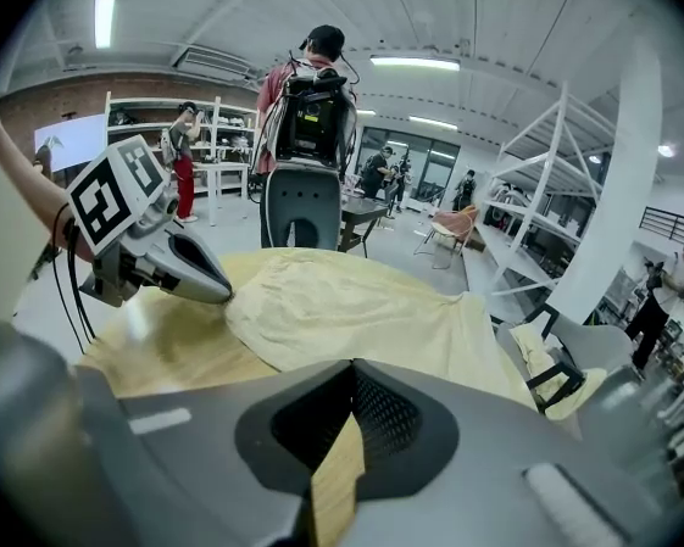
[request] What's the as-the-crow-flies distance from the surface at <377, 205> to the surface at <240, 316>?
[reply] about 57.7 inches
[request] How far is the surface at <240, 316> from where the picture was taken?
[reply] about 8.1 inches
[request] Between the surface at <339, 261> and the surface at <360, 405>, what's closest to the camera?
[reply] the surface at <360, 405>
[request] Which would the camera see as farther away: the surface at <399, 352> or the surface at <377, 311>?
[reply] the surface at <377, 311>
[request] Which is at less depth: the surface at <377, 205> or the surface at <444, 246>?
[reply] the surface at <377, 205>
[request] need distance the surface at <360, 405> to the surface at <399, 352>
[reply] about 4.9 inches
